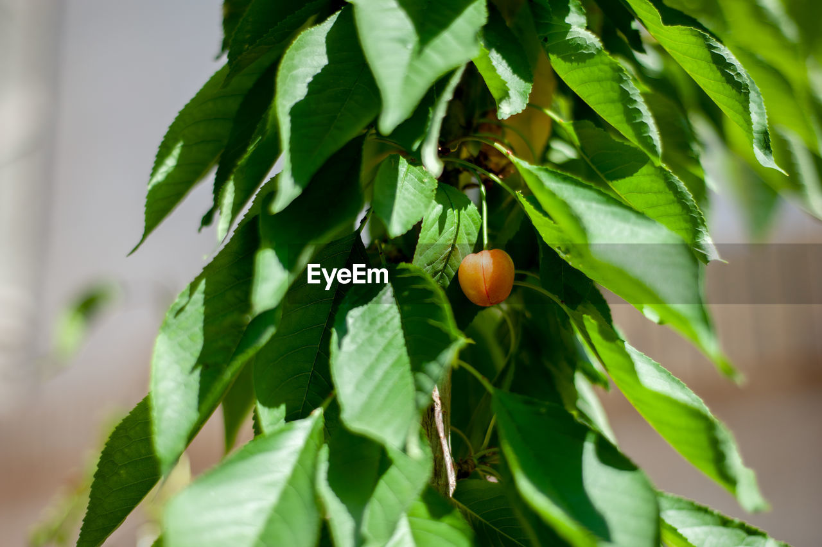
Operator: For the log: distance between the cherry stem at 484,214 and the green leaf at 651,386? In inches, please.
Robot: 3 in
Operator: how far away is point 418,18 from the camera in this shot
In inches, please.
Robot: 9 in
Operator: Is the cherry stem at 484,214 nearer to the point the photo was taken from than the green leaf at 651,386? Reply YES or NO.
Robot: NO
Operator: In the actual world, point 418,18 is how far from the orange-red cherry at 487,277? In inches, please.
Robot: 4 in
Operator: The orange-red cherry at 487,277 is how far from the camera? In inches, please.
Robot: 11 in
Operator: How far off is point 621,245 from whoever took this picture? In inches, please.
Robot: 9 in
Operator: Please determine how far apart point 805,173 and point 227,278 are. In inches, please.
Robot: 11 in
Operator: How far away from the viewer does point 805,173 sit? In inches, please.
Robot: 15 in
